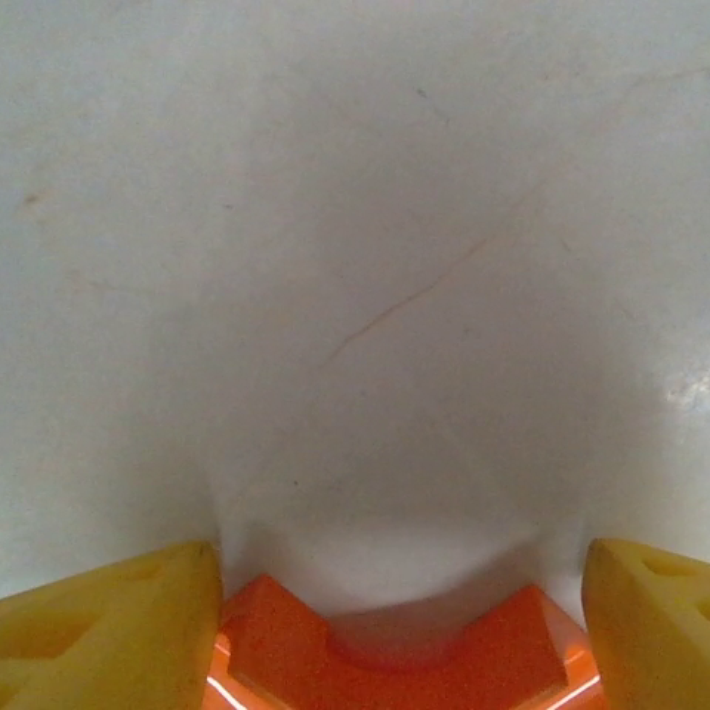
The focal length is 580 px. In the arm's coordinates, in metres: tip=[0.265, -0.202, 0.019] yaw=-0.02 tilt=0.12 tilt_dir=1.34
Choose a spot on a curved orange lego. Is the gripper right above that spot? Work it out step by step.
Curved orange lego: at (524, 657)
Going straight down, the gripper lands at: (400, 560)
Offset right in the picture ≈ 0.018 m
Offset up in the picture ≈ -0.008 m
Picture right, in the arm's axes = (cos(yaw), sin(yaw)) = (cos(-0.02), sin(-0.02)) = (1.000, -0.020)
Picture up, in the arm's axes = (-sin(yaw), cos(yaw)) = (0.020, 1.000)
Move = offset right × picture right + offset up × picture up = 0.018 × (1.000, -0.020) + (-0.008) × (0.020, 1.000) = (0.018, -0.008) m
New position = tip + move = (0.265, -0.202) + (0.018, -0.008) = (0.283, -0.210) m
Length of the move = √(0.018² + (-0.008)²) = 0.01970 m
Lined up (within 0.02 m)? 0.01970 < 0.02, so yes
